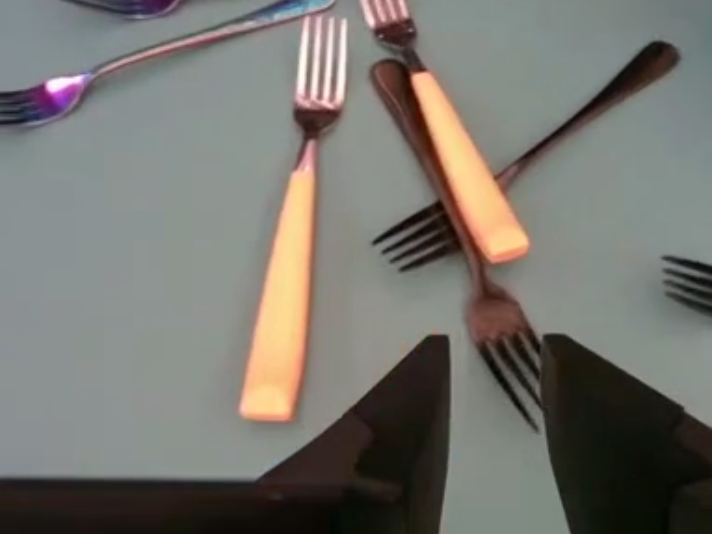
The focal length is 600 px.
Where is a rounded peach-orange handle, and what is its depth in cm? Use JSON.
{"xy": [279, 330], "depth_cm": 23.1}
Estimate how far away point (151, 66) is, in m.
0.31
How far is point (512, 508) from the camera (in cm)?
21.5
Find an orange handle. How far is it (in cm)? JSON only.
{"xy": [495, 229], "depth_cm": 25.0}
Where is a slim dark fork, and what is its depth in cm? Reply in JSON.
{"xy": [424, 240], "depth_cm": 26.4}
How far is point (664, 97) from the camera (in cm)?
31.4
